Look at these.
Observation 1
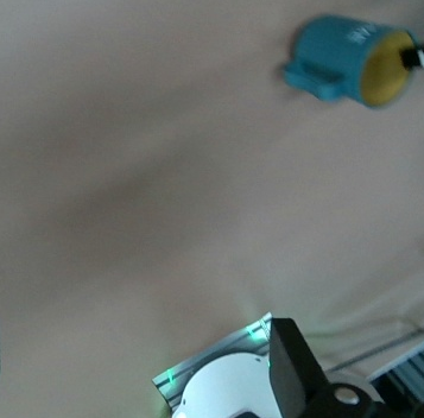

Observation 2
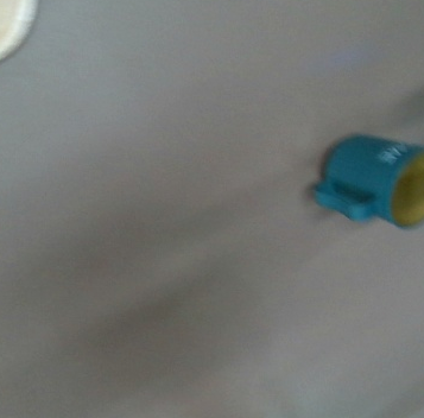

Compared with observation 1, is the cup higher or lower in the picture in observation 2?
lower
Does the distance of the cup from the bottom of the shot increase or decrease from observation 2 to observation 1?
increase
